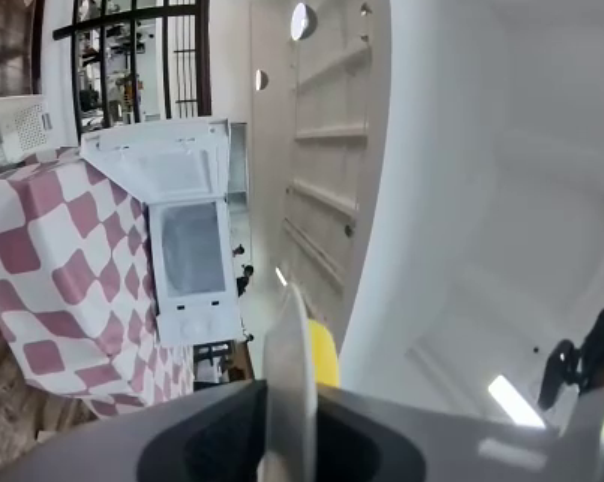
Pick the nearer of point column 354, row 360 and point column 294, row 166. -> point column 354, row 360
Depth estimate for point column 469, row 283, please. Give it in cm. -> 235
Range to point column 421, row 340? Give it in cm. -> 296
does the camera sit more than 610cm from point column 355, row 365
Return a boolean. -> false
Would you say point column 287, row 89 or point column 387, row 252 is farther from the camera? -> point column 287, row 89
I'd like to know the distance between point column 354, row 360 and point column 387, row 252. Give it in cm. -> 150
Judging from the image, how far is point column 421, row 340 from point column 355, row 365? Give it in cm. -> 109
